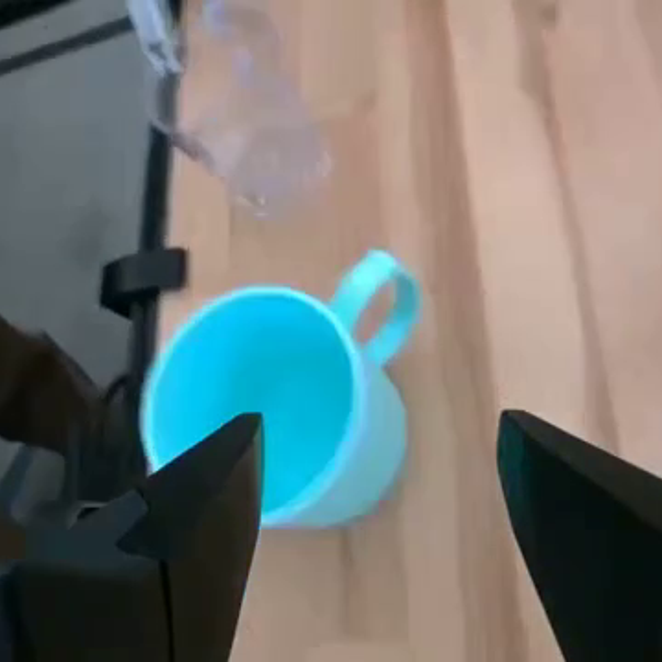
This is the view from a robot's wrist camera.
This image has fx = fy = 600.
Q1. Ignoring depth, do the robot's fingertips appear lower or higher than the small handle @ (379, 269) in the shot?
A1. lower

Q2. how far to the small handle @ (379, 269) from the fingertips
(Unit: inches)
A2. approximately 4.5 in

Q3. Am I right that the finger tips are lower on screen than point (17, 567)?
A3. no

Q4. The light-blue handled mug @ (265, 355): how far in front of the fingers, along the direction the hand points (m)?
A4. approximately 0.134 m

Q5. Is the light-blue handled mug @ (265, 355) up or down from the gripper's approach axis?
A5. down

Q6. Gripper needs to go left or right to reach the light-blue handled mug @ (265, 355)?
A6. left

